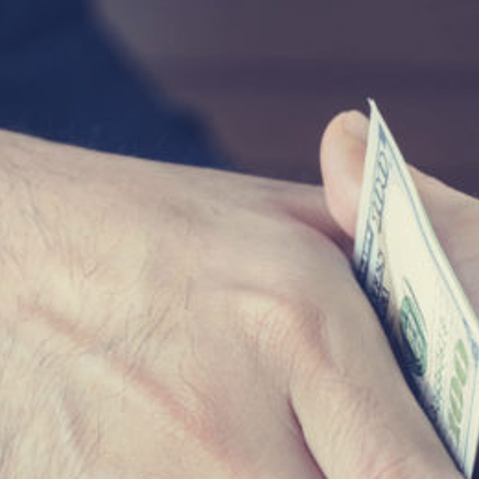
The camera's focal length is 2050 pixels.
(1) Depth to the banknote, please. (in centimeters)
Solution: 43.5 centimeters
